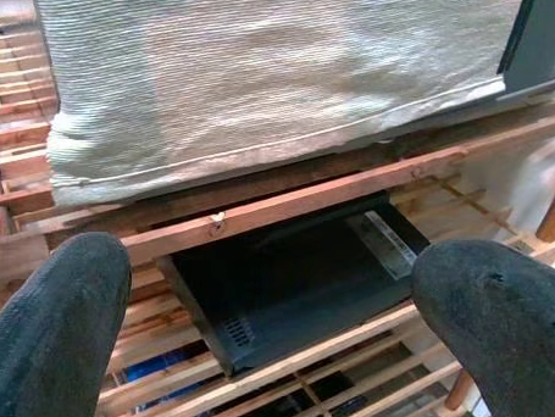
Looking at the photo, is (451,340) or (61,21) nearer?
(451,340)

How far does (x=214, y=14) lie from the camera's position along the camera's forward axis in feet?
0.79

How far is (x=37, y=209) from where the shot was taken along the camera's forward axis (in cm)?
30.0

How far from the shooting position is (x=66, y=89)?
0.765ft

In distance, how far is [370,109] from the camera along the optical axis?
0.32 m

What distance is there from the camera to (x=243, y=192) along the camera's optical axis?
1.041 feet

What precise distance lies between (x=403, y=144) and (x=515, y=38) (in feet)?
0.35

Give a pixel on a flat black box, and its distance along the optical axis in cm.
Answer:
(290, 271), 47.1 cm

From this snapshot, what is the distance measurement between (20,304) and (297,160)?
0.847 ft

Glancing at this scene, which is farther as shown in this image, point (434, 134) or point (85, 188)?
point (434, 134)

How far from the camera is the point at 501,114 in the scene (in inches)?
17.18

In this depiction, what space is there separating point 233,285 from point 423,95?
230 mm

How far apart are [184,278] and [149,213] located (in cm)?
17.7

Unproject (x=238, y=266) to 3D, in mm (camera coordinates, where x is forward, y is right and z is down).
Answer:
(469, -38, 56)

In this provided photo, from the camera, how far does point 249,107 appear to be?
277mm

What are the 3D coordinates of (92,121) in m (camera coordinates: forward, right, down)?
(0.240, -0.092, -0.043)

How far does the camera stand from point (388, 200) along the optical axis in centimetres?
57.0

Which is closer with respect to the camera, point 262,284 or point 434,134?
point 434,134
